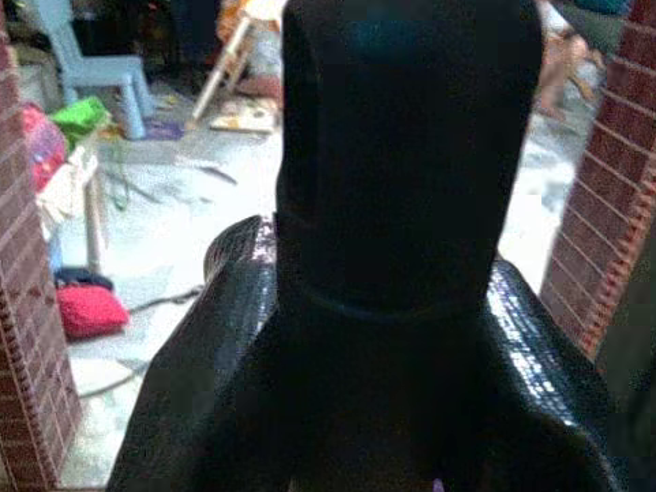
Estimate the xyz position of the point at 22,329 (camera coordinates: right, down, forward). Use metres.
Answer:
(-0.446, 0.121, 0.796)

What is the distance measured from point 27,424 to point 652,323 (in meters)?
0.982

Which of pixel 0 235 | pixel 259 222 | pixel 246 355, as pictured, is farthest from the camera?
pixel 0 235

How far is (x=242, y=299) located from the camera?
66 mm

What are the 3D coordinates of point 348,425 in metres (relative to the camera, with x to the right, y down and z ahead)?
(0.002, 0.021, 0.068)

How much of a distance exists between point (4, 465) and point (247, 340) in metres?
1.043

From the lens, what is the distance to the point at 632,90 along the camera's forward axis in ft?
2.608

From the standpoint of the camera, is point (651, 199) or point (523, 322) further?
point (651, 199)

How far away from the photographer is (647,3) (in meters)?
0.765

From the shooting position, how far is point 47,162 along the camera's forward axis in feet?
3.304

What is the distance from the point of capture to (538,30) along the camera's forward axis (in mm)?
62

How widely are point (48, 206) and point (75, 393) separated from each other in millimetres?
349

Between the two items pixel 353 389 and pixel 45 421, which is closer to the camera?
pixel 353 389

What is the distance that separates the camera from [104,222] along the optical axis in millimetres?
1347

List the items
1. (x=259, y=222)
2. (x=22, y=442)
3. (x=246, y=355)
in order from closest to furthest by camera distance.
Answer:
(x=246, y=355), (x=259, y=222), (x=22, y=442)

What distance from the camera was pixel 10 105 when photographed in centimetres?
73.0

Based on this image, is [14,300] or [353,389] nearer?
[353,389]

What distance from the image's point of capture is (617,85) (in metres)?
0.828

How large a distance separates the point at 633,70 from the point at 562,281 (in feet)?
1.185

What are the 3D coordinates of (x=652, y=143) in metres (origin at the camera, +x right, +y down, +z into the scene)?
(0.435, -0.138, 0.757)

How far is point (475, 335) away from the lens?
65mm

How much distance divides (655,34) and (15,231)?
91.8 cm

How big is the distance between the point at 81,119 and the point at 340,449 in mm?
1253
